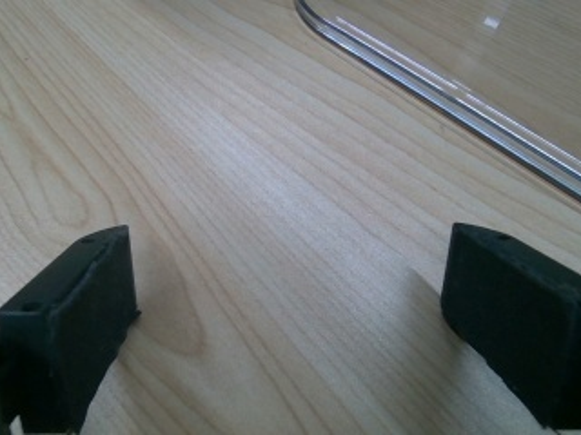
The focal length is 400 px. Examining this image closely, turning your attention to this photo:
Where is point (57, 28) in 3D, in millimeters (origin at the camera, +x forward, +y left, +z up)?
(149, 93, 76)

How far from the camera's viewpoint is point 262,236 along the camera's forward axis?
0.112 meters

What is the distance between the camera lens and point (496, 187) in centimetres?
12.6

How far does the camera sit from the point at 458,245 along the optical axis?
0.086 meters

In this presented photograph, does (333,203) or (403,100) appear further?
(403,100)

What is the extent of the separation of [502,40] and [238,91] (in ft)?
0.344

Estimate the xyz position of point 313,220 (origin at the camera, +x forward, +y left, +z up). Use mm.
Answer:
(116, -6, -1)

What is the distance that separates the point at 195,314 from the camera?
100mm

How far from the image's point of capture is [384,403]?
9.4 cm

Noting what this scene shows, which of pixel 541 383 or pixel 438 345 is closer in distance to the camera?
pixel 541 383

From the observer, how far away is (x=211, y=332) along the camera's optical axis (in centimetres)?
9.8

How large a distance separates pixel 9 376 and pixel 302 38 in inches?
5.68

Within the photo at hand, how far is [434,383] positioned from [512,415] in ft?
0.058

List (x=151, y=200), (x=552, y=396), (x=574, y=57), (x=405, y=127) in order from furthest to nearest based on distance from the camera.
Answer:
(x=574, y=57) > (x=405, y=127) > (x=151, y=200) > (x=552, y=396)

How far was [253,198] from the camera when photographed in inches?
4.63

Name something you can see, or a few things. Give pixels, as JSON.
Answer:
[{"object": "clear plastic lid", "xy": [505, 100]}]

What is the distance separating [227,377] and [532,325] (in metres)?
0.063

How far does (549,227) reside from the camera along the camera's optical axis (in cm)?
12.0
